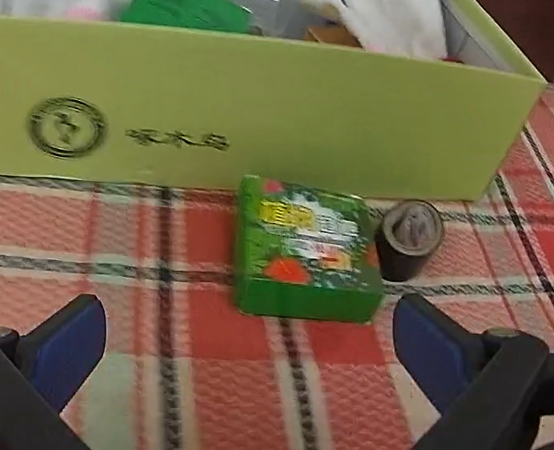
So how far away from us is the spot at (174, 114) in this picture (cm)? Reply in plain English.
I'd say 25.3 cm.
Give me the range from the camera to the spot at (130, 291). In cm, please. Reply in plain English.
Roughly 23.7 cm from the viewpoint.
What's the camera's distance to the spot at (147, 196) (cm)? Reply in plain English.
I'd say 27.7 cm.
what is distance of the spot at (307, 45) to the camera
In cm, please. Reply in plain English.
Its depth is about 23.7 cm.
